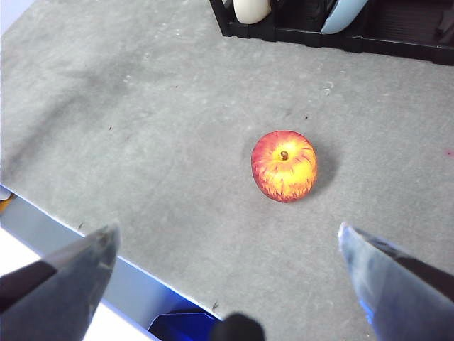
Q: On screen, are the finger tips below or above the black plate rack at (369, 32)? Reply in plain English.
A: The finger tips appear below the black plate rack at (369, 32) in the frame.
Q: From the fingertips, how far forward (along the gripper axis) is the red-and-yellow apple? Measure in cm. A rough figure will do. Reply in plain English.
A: Roughly 18 centimeters.
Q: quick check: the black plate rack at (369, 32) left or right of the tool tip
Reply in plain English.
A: Right, no doubt.
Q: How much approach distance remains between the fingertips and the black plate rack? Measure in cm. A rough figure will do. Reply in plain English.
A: Looks like 35 centimeters.
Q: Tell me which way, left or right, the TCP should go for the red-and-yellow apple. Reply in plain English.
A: I'd say right.
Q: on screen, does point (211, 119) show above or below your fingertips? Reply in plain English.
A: In the image, point (211, 119) is above the fingertips.
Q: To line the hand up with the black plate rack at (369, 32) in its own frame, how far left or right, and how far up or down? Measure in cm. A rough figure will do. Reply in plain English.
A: Move 18 centimeters right and 9 centimeters up.
